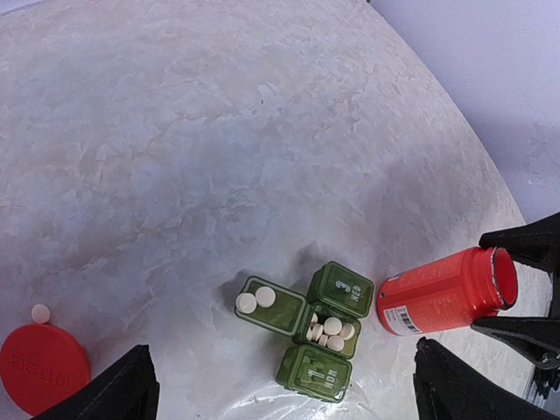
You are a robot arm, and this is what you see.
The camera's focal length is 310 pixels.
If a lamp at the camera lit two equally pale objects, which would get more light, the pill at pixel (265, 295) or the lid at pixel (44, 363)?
the lid

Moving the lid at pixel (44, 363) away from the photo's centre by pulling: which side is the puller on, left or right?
left

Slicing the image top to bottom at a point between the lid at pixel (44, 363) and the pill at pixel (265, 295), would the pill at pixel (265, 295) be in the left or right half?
right

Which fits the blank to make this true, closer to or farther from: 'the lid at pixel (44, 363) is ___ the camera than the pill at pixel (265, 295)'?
closer to

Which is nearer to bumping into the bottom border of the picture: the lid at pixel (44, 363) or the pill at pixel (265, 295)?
the lid

